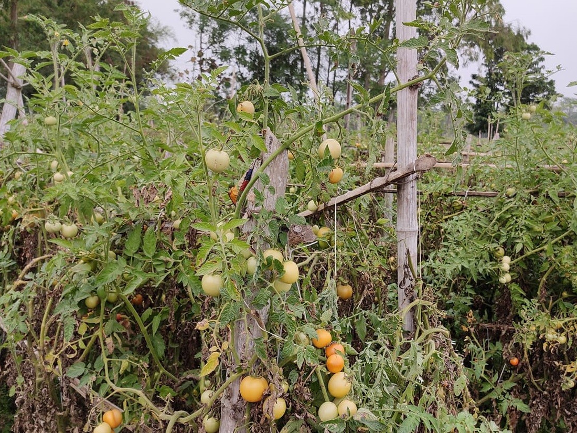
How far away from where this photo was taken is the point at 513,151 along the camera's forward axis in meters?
1.92

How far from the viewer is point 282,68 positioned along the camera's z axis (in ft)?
43.9

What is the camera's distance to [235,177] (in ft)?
5.94

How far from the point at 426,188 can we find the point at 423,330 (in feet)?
3.29

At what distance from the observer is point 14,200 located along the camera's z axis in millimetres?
1958

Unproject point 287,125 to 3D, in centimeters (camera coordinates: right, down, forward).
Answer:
(0, -29, 133)

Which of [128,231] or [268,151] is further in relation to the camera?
[128,231]

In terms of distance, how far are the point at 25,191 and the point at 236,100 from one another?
4.37 ft

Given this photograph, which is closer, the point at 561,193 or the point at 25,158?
the point at 561,193

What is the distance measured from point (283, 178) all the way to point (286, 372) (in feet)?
1.76

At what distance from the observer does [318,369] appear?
103 centimetres

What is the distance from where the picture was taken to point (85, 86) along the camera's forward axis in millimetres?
1852

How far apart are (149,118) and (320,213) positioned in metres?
0.90

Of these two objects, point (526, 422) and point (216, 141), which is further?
point (526, 422)

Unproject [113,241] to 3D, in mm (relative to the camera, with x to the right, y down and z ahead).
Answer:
(-629, 89, 1577)

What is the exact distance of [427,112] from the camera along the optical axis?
353cm

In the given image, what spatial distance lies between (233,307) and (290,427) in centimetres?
36

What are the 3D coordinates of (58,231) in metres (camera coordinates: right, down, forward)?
(-0.89, 0.06, 1.72)

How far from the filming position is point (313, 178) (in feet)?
3.38

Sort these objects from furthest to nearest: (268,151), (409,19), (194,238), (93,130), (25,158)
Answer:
(25,158) → (93,130) → (194,238) → (409,19) → (268,151)

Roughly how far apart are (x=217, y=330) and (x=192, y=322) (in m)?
0.51

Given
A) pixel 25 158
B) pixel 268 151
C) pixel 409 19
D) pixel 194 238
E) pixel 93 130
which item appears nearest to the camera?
pixel 268 151

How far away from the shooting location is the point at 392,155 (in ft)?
6.71
